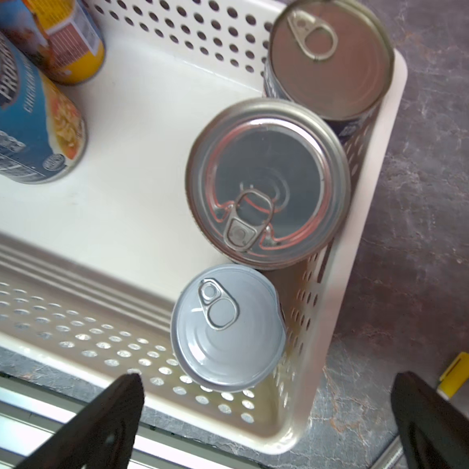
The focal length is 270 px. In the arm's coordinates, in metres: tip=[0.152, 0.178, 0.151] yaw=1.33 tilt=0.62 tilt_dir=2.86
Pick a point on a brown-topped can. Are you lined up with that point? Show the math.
Brown-topped can: pixel (330, 52)
Going straight down, the gripper lands at: (260, 341)
Error right in the image ≈ 0.038 m
Error up in the image ≈ 0.157 m
Image right, in the arm's axes = (cos(yaw), sin(yaw)) = (cos(1.33), sin(1.33)) = (0.238, 0.971)
Image up, in the arm's axes = (-sin(yaw), cos(yaw)) = (-0.971, 0.238)
Move = error right · image right + error up · image up = 0.038 · (0.238, 0.971) + 0.157 · (-0.971, 0.238) = (-0.143, 0.074) m
Goal = tip + move = (0.152, 0.178) + (-0.143, 0.074) = (0.009, 0.252) m
Length of the move = √((-0.143)² + 0.074²) = 0.161 m
Lined up (within 0.02 m)? 0.161 ≥ 0.02, so no
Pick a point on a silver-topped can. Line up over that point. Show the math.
Silver-topped can: pixel (229, 337)
Going straight down, the gripper lands at: (260, 341)
Error right in the image ≈ -0.020 m
Error up in the image ≈ 0.002 m
Image right, in the arm's axes = (cos(yaw), sin(yaw)) = (cos(1.33), sin(1.33)) = (0.238, 0.971)
Image up, in the arm's axes = (-sin(yaw), cos(yaw)) = (-0.971, 0.238)
Move = error right · image right + error up · image up = -0.020 · (0.238, 0.971) + 0.002 · (-0.971, 0.238) = (-0.007, -0.019) m
Goal = tip + move = (0.152, 0.178) + (-0.007, -0.019) = (0.145, 0.159) m
Length of the move = √((-0.007)² + (-0.019)²) = 0.02025 m
Already lined up (within 0.02 m)? 0.02025 ≥ 0.02, so no
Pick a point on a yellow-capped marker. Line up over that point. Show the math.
Yellow-capped marker: pixel (467, 362)
Going straight down, the gripper lands at: (260, 341)
Error right in the image ≈ 0.181 m
Error up in the image ≈ -0.027 m
Image right, in the arm's axes = (cos(yaw), sin(yaw)) = (cos(1.33), sin(1.33)) = (0.238, 0.971)
Image up, in the arm's axes = (-sin(yaw), cos(yaw)) = (-0.971, 0.238)
Move = error right · image right + error up · image up = 0.181 · (0.238, 0.971) + (-0.027) · (-0.971, 0.238) = (0.069, 0.169) m
Goal = tip + move = (0.152, 0.178) + (0.069, 0.169) = (0.221, 0.347) m
Length of the move = √(0.069² + 0.169²) = 0.183 m
Already lined up (within 0.02 m)? 0.183 ≥ 0.02, so no
